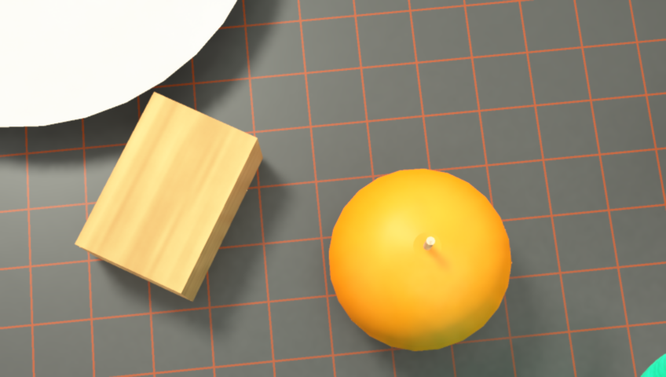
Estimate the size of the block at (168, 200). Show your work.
Actual size ≈ 5.9 cm
Edges: (133, 273), (209, 117)
Apparent size = √((209 - 133)² + (273 - 117)²) = 174 px
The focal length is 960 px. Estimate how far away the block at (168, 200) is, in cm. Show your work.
Distance = focal length × actual size / apparent size = 960 × 5.9 / 174 = 32.6 cm
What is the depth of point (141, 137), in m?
0.33
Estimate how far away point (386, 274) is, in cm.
29.2
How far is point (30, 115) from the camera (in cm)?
33.6
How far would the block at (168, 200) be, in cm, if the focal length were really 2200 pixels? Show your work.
Distance = focal length × actual size / apparent size = 2200 × 5.9 / 174 = 74.6 cm
